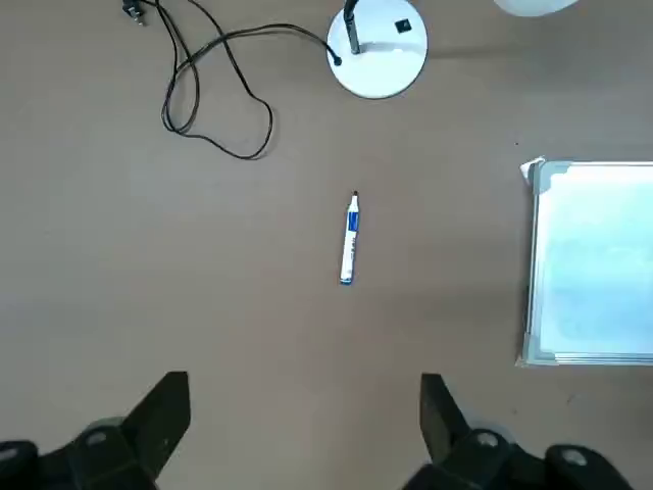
Operator: Could you estimate how far pixel (147, 453) is from the camera?
Robot: Approx. 109 millimeters
Operator: Is pixel (214, 248) more than 1000 millimeters from where the picture was taken? Reply YES or NO.
Robot: NO
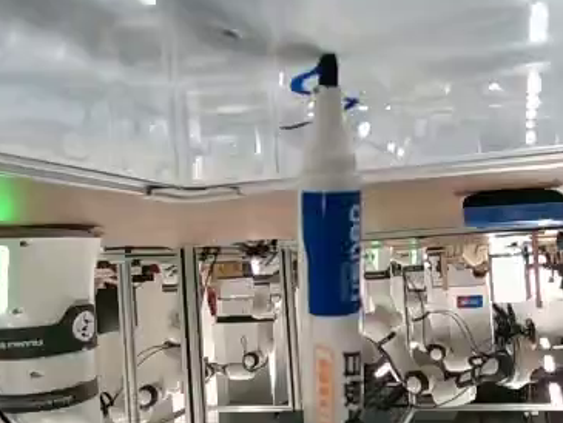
Operator: Could you estimate how far pixel (59, 60) is from the camera?
Robot: Approx. 141 millimeters
Operator: Is pixel (229, 150) more than 100 millimeters from where the picture was taken? Reply YES or NO.
Robot: YES
